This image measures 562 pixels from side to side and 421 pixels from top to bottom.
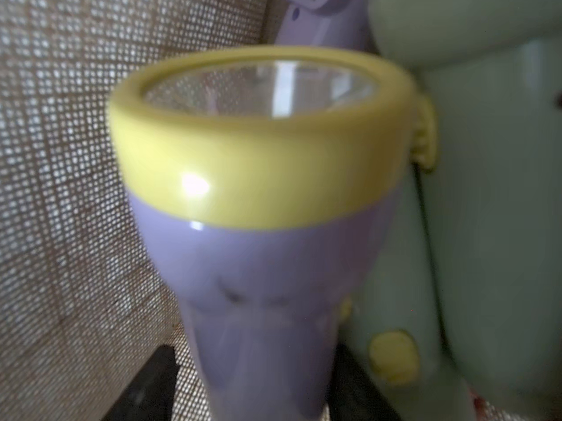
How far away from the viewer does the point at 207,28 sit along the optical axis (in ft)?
0.324

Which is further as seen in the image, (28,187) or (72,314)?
(72,314)

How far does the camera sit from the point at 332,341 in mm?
74

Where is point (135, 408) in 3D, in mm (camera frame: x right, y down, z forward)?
(-32, 40, 65)

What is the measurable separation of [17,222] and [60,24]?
0.048 meters

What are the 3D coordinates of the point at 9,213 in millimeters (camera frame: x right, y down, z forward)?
(-69, 1, 70)

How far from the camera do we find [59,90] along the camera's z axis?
69 mm

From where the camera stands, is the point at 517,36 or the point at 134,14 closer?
the point at 517,36

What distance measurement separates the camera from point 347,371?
3.36 inches

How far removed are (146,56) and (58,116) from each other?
1.17 inches

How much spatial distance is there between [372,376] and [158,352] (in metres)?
0.059

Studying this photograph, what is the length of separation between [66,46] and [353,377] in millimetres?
107

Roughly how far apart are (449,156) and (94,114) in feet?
0.293

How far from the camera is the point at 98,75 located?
75 mm

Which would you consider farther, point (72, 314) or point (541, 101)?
point (72, 314)

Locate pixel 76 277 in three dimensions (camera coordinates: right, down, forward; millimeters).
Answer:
(-66, 20, 92)

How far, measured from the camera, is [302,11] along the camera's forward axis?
0.316 feet

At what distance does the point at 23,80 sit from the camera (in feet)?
0.204

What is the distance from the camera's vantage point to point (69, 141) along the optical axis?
76mm

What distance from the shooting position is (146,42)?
0.082 m

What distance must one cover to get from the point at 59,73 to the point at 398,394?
4.62 inches
